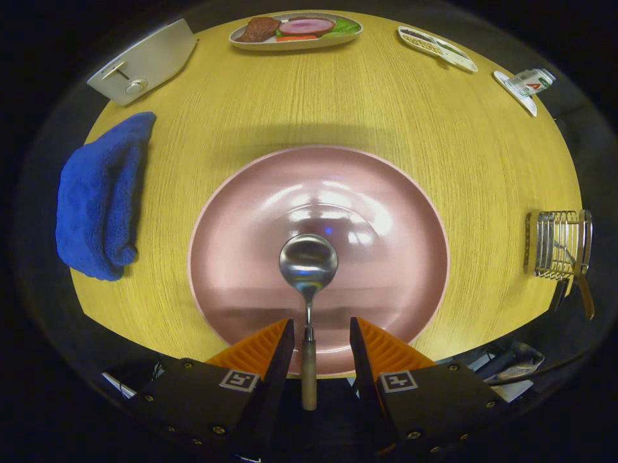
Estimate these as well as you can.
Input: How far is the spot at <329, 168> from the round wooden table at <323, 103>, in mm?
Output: 94 mm
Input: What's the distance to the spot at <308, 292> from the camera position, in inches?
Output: 5.9 in
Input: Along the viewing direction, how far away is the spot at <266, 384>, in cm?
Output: 6.7 cm
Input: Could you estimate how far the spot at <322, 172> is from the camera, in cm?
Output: 15.4 cm
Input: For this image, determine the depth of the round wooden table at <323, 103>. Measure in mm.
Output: 173 mm
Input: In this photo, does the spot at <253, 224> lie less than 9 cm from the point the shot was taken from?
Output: No
